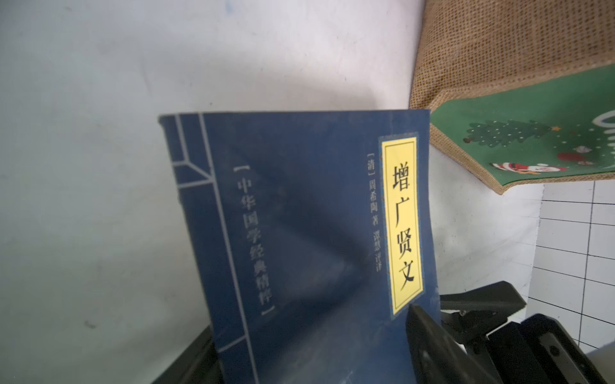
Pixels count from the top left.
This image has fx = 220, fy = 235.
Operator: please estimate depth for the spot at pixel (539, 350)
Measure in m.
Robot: Its depth is about 0.156 m.
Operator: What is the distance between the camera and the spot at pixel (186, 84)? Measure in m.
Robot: The camera is 0.082 m from the spot at pixel (186, 84).
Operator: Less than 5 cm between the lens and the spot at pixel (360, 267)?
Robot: No.
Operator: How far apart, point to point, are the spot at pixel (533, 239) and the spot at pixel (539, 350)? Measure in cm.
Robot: 63.1 cm or so.
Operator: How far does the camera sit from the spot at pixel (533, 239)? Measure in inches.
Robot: Roughly 23.8 in.
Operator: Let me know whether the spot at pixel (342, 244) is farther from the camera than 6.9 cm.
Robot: Yes.
